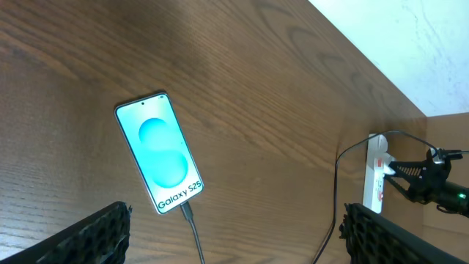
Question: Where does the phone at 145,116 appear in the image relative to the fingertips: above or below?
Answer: above

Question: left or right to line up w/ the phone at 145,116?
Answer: left

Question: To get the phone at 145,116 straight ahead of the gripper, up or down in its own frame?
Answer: down

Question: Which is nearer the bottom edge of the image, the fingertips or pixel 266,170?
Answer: the fingertips

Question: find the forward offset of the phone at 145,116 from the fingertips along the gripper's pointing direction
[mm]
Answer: approximately 203 mm

